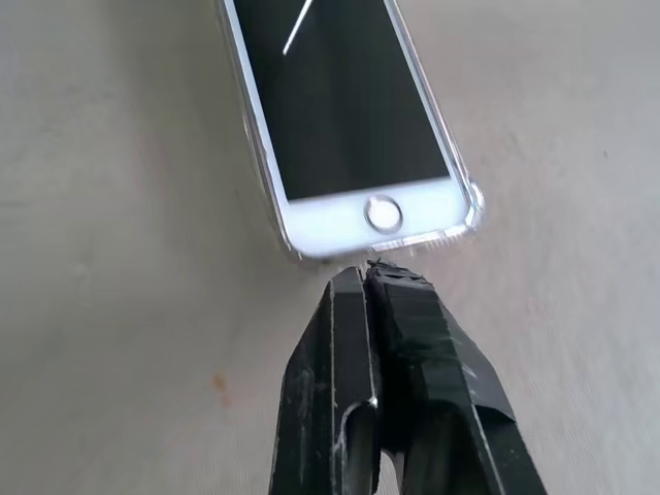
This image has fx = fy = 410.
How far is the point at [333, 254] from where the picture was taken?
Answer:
Roughly 11.0 centimeters.
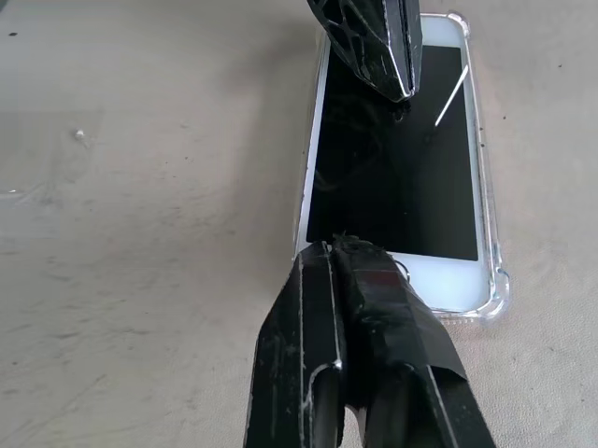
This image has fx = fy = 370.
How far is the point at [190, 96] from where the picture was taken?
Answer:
Roughly 14.2 centimeters.
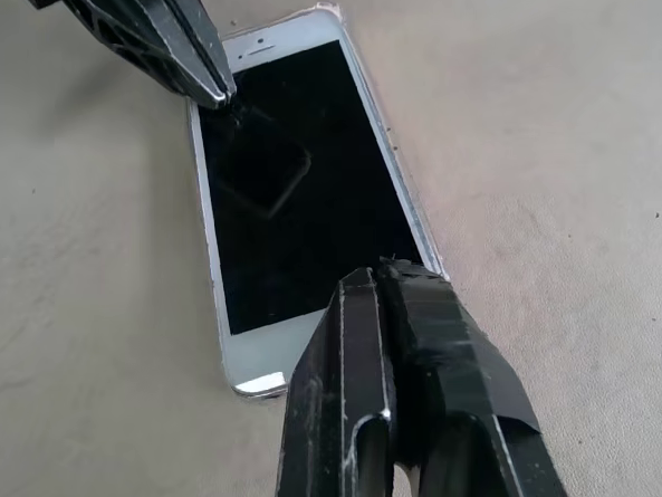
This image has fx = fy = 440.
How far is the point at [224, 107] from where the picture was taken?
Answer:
Roughly 13.9 centimeters.
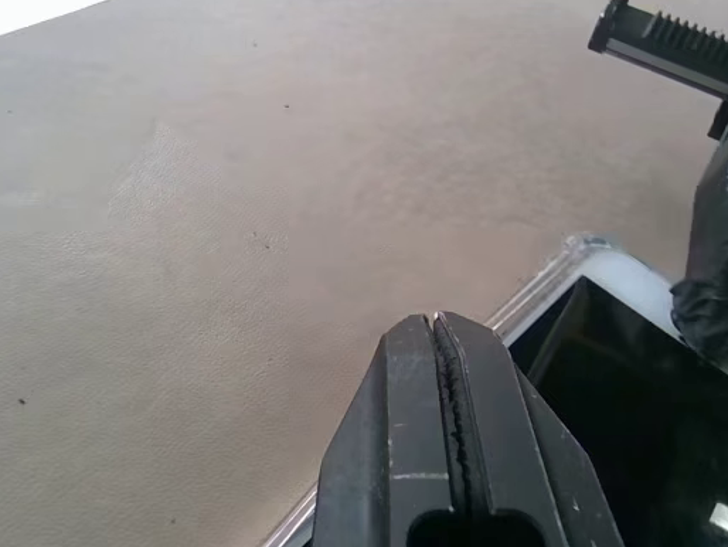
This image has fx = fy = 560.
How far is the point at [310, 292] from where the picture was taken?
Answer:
Roughly 11.8 centimeters.
